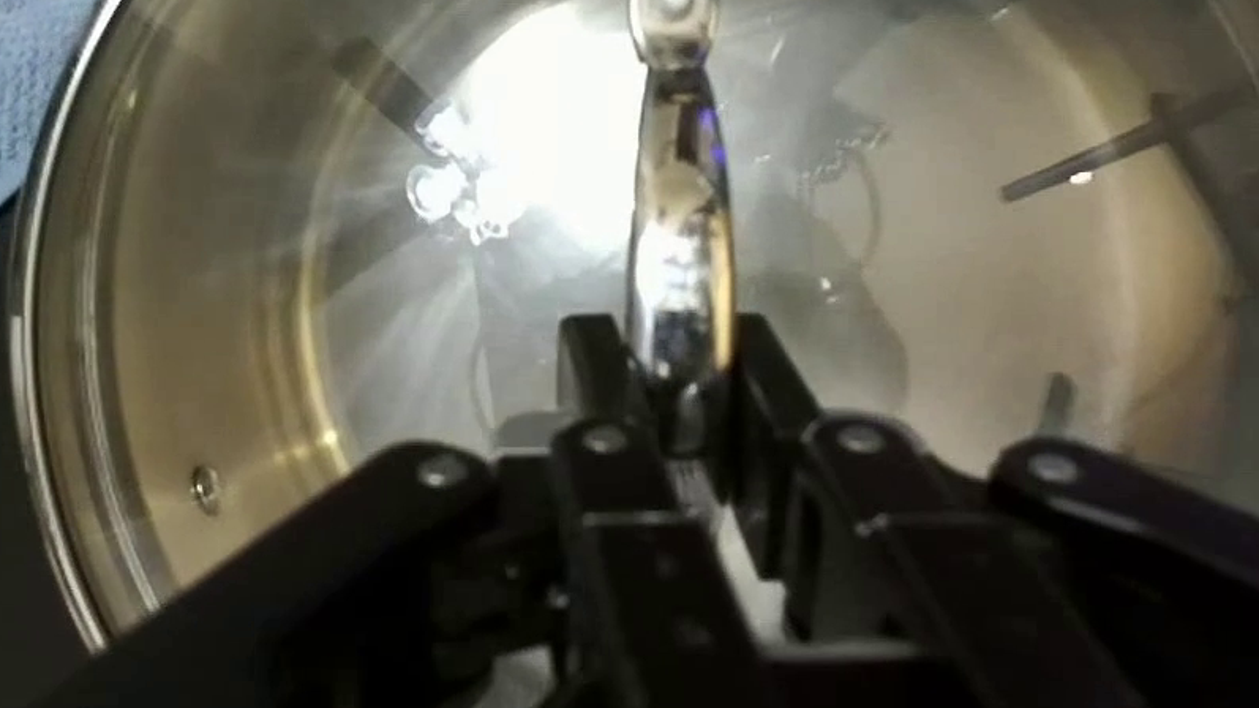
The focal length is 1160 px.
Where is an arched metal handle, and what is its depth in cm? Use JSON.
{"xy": [678, 255], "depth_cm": 15.8}
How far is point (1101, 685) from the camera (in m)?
0.082
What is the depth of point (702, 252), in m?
0.158
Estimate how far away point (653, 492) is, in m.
0.118
